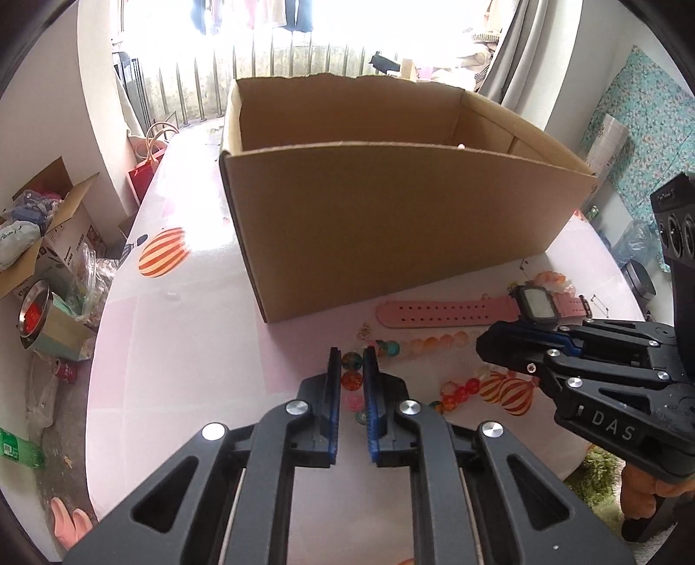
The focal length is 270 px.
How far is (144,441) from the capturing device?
0.116m

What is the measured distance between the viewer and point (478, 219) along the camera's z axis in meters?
0.154

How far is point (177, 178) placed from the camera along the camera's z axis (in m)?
0.282

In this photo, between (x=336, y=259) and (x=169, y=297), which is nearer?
(x=336, y=259)

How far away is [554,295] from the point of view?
21.4 cm

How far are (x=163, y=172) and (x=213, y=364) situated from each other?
31.9 cm

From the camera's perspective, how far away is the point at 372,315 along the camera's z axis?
0.624ft

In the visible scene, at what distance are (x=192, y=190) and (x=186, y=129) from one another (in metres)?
2.117

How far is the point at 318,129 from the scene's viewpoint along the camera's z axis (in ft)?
0.923

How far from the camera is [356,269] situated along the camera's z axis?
15.8 centimetres

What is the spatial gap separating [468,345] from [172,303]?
0.231 meters

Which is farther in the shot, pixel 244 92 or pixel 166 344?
pixel 244 92

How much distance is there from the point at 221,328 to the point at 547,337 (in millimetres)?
224

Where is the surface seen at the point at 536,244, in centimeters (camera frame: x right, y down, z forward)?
(19.4, -5.0, 22.4)

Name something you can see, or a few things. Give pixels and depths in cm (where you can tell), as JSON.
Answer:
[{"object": "open cardboard box", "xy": [391, 226], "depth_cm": 13.4}, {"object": "metal bowl", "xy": [33, 313]}, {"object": "carton", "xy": [57, 217]}, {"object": "can", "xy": [65, 370]}]

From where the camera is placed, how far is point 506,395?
0.522 feet

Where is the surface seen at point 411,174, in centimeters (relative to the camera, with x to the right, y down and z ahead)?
(2.8, -5.2, 10.8)

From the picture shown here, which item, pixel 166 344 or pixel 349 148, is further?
pixel 166 344
